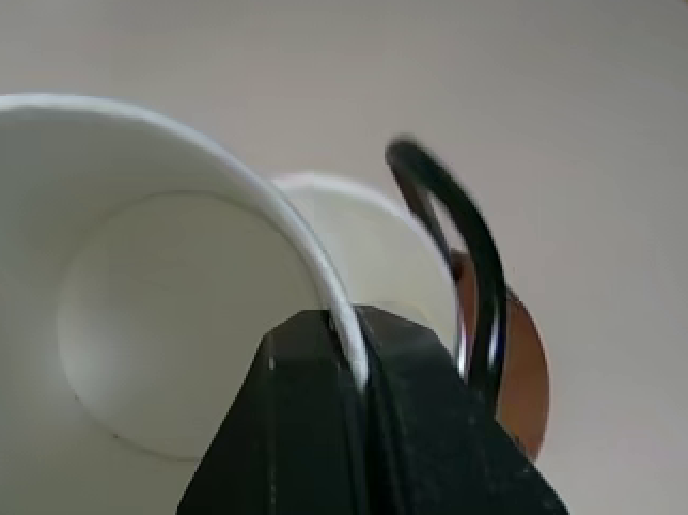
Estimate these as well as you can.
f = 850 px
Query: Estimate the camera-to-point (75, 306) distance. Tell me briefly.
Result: Roughly 144 mm from the viewpoint.
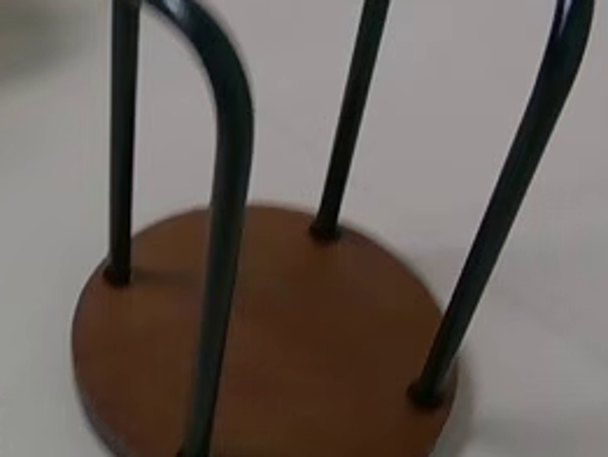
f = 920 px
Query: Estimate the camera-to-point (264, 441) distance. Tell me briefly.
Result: Roughly 226 mm from the viewpoint.
